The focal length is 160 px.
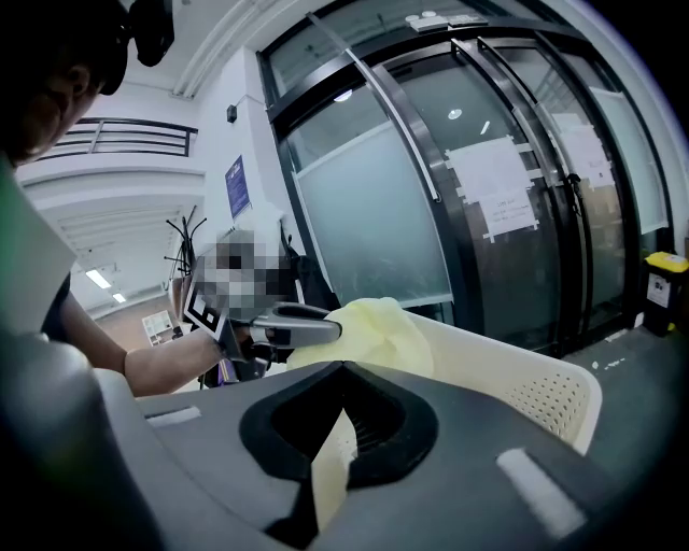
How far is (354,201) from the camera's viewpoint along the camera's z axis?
1092mm

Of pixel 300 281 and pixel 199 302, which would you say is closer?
pixel 199 302

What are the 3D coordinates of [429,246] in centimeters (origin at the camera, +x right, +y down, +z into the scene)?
(52.9, -20.7, 95.0)

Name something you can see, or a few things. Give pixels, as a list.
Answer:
- yellow towel (383, 338)

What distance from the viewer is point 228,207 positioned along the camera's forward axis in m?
1.180

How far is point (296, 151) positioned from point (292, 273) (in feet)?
4.065

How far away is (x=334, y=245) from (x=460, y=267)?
2.871 ft

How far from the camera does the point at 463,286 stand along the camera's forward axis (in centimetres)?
82.6

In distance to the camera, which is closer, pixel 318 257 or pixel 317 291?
pixel 317 291

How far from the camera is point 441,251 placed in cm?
88.1

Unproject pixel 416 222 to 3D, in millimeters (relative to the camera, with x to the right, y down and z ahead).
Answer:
(449, -364, 949)

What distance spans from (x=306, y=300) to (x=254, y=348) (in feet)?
1.657

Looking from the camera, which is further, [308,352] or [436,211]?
[436,211]

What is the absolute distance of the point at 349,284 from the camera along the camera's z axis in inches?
49.74

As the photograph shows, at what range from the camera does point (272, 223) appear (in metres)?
0.785

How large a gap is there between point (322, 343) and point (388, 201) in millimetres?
1045

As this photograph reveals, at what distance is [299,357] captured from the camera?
20.1cm

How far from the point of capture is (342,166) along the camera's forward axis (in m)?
1.064
